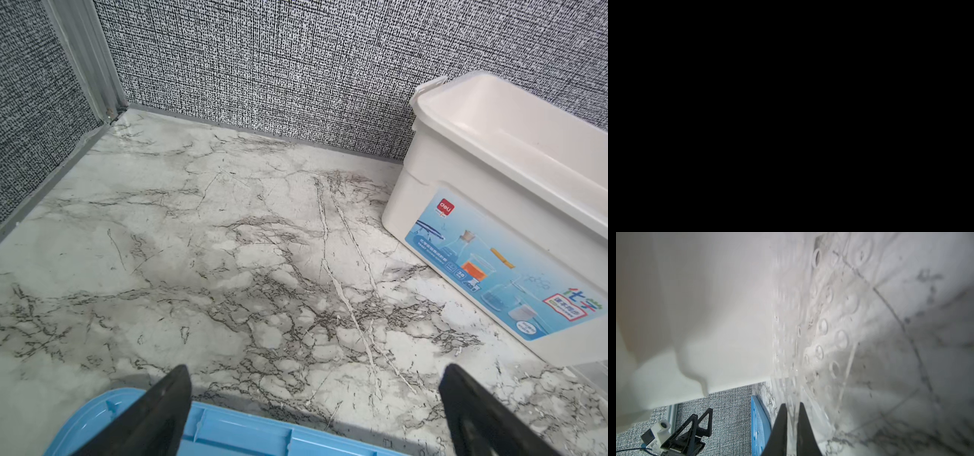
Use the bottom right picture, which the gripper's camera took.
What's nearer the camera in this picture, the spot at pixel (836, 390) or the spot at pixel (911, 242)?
the spot at pixel (911, 242)
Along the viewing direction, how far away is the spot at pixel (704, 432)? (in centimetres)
41.2 cm
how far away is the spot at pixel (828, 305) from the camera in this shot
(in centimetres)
10.5 cm
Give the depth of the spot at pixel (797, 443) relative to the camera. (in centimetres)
6.9 cm
